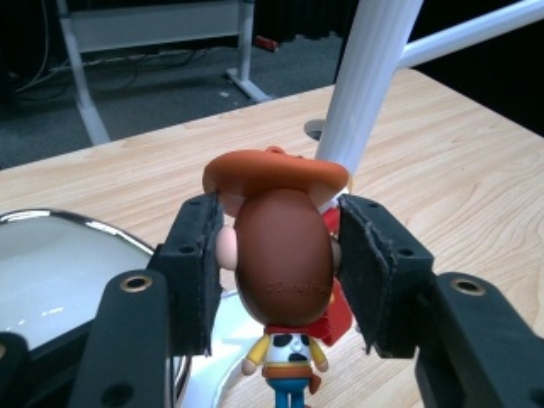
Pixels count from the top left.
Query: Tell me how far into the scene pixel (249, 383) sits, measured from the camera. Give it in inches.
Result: 9.1 inches
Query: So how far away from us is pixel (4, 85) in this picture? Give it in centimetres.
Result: 123.0 centimetres
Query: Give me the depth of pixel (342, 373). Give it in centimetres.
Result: 24.5 centimetres
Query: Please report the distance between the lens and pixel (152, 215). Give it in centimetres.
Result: 31.9 centimetres
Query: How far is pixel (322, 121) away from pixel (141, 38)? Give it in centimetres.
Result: 135.2 centimetres
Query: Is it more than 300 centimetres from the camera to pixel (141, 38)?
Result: No
